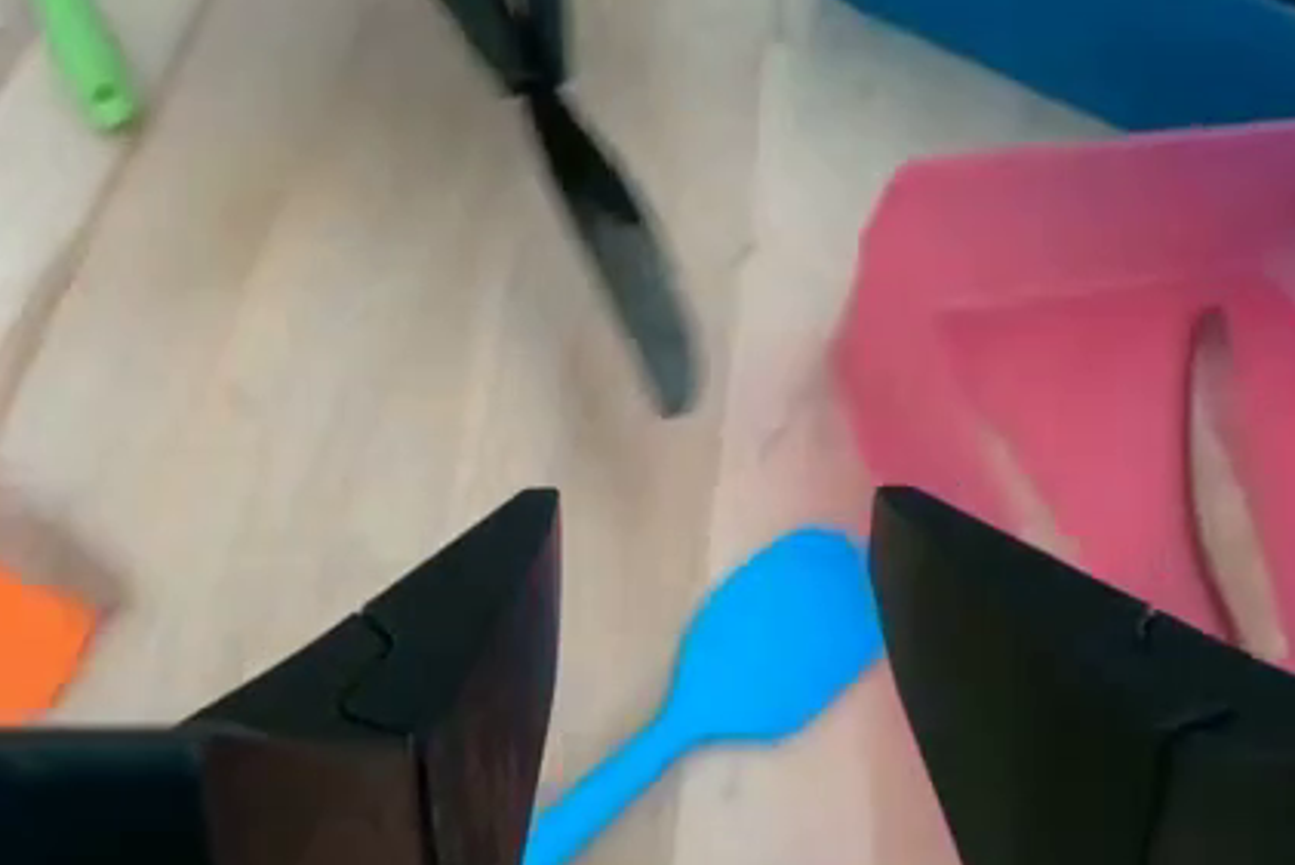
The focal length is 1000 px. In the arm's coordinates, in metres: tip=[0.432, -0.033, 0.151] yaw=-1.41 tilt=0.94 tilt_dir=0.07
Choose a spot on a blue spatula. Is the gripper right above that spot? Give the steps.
Blue spatula: pixel (739, 660)
Going straight down, the gripper lands at: (586, 774)
Error right in the picture ≈ 0.038 m
Error up in the picture ≈ 0.027 m
Picture right, in the arm's axes = (cos(yaw), sin(yaw)) = (cos(-1.41), sin(-1.41)) = (0.160, -0.987)
Picture up, in the arm's axes = (-sin(yaw), cos(yaw)) = (0.987, 0.160)
Move = error right * picture right + error up * picture up = 0.038 * (0.160, -0.987) + 0.027 * (0.987, 0.160) = (0.033, -0.033) m
Target = tip + move = (0.432, -0.033) + (0.033, -0.033) = (0.465, -0.066) m
Length of the move = sqrt(0.033^2 + (-0.033)^2) = 0.047 m
Lined up (within 0.02 m)? 0.047 >= 0.02, so no
